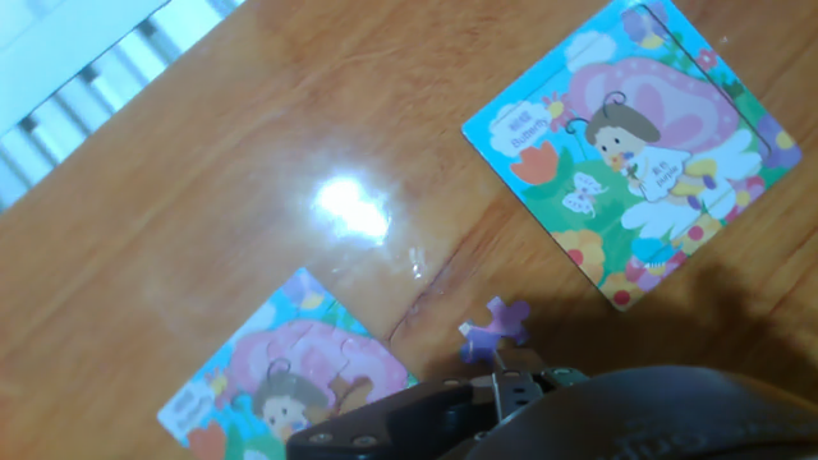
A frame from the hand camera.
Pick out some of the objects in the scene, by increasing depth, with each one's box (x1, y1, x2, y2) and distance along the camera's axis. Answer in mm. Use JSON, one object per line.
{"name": "colorful butterfly puzzle board", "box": [158, 268, 417, 460], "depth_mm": 343}
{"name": "colorful butterfly puzzle board", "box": [463, 0, 801, 310], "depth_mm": 350}

